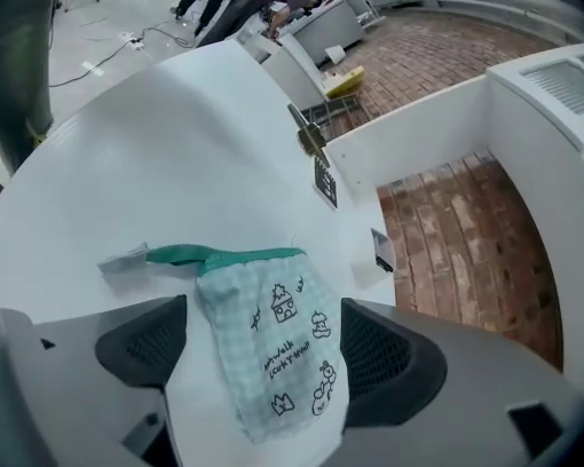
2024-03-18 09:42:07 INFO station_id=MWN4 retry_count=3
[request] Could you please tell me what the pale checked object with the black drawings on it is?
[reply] It looks like a small fabric pouch.
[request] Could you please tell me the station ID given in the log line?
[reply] It is MWN4.
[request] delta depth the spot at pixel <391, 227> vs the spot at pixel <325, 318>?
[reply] 404 mm
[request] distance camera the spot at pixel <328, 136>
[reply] 992 mm
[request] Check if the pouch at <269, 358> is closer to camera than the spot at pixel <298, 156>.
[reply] yes
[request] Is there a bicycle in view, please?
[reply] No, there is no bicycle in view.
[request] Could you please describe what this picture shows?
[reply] A wide-angle view from a gripper shows a pale checked fabric item with green trim and black doodles on a white surface, with a brick-patterned floor to the right.
